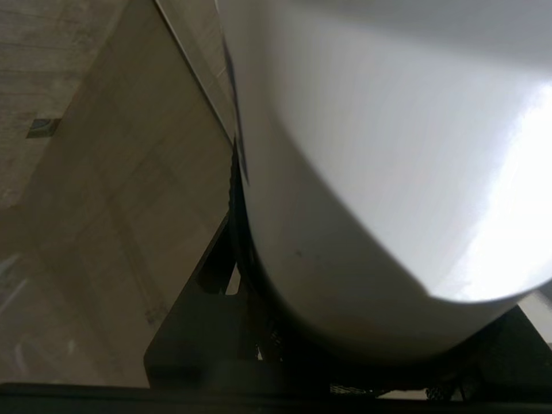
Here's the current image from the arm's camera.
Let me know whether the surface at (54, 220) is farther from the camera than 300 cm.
no
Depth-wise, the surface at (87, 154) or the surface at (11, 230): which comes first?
the surface at (87, 154)
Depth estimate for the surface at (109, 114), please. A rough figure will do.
94 cm
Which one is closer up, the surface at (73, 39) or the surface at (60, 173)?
the surface at (73, 39)
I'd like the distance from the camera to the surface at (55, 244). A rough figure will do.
128 cm
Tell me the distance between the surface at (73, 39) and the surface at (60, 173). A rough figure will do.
53 cm
